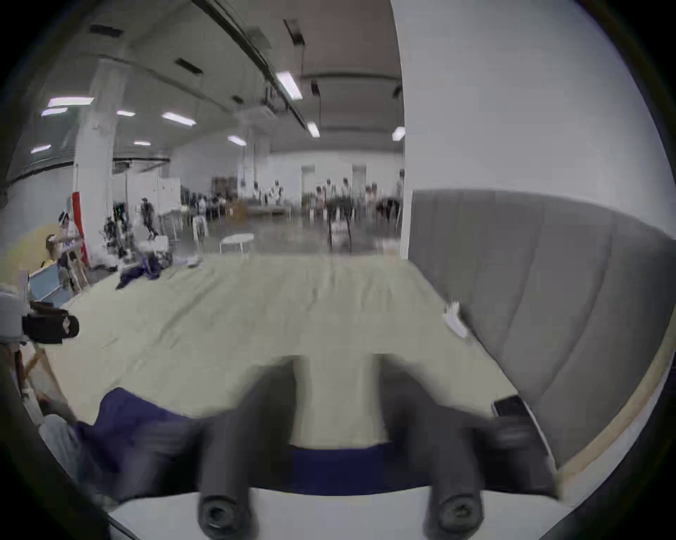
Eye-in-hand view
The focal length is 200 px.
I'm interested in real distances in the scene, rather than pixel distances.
The vector from point [465, 310] to point [365, 283] has a length of 388 millimeters.
The vector from point [190, 411] to point [207, 344] has a length of 197 millimeters.
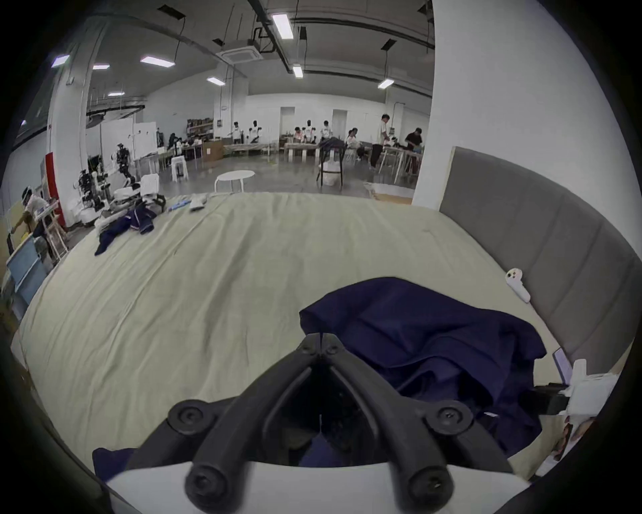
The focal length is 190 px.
The vector from point [359, 191] to point [444, 169] has a length of 1933 millimeters.
The vector from point [470, 179] to point [202, 212] has a length of 1170 millimeters.
